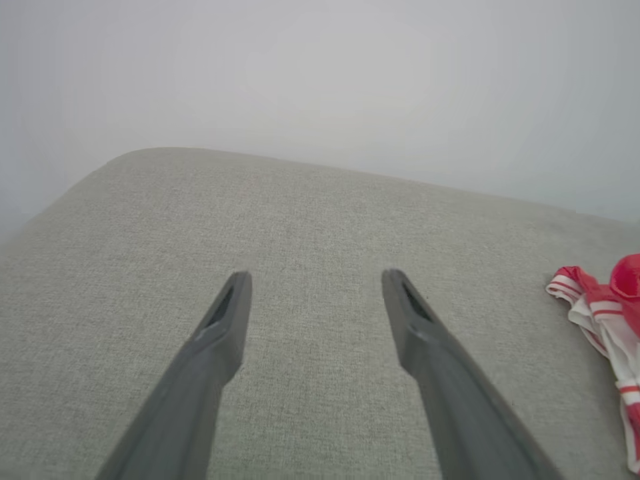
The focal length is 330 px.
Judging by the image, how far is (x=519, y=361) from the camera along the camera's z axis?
23.2 cm

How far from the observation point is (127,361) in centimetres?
20.0

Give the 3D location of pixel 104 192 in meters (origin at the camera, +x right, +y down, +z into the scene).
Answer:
(-0.236, -0.052, 0.352)

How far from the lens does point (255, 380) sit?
0.656 ft

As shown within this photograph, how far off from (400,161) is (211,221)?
425mm

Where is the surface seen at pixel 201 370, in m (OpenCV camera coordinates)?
(-0.026, 0.028, 0.071)

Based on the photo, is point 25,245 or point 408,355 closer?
point 408,355

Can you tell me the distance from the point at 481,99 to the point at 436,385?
2.020ft

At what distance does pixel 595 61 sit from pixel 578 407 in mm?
578

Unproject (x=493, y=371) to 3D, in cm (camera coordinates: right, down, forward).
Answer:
(11.8, 8.9, 22.3)

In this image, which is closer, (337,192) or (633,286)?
(633,286)

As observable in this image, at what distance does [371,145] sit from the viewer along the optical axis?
609mm

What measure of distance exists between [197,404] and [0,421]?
188mm

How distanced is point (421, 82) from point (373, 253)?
1.278ft

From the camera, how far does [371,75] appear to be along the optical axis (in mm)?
539

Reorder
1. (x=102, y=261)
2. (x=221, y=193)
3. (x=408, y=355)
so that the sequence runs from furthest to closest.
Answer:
1. (x=221, y=193)
2. (x=102, y=261)
3. (x=408, y=355)

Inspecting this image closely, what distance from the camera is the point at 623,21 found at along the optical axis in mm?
471

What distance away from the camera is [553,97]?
1.802 feet

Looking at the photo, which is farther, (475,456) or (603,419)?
(603,419)

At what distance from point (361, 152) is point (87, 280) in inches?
19.38

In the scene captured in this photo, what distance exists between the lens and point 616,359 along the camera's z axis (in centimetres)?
22.3

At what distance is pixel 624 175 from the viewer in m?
0.632

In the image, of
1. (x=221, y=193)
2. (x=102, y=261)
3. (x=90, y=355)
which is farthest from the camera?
(x=221, y=193)
